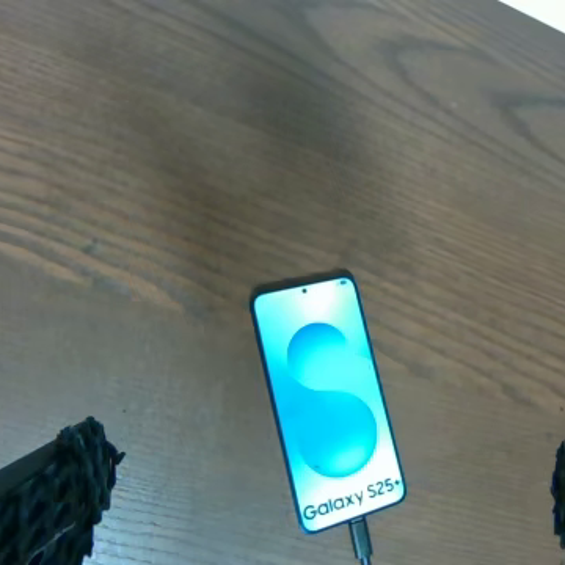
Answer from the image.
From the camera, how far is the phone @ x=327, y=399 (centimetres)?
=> 33.5cm
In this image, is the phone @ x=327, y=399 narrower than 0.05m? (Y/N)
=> N
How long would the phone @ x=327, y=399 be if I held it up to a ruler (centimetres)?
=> 16.2cm
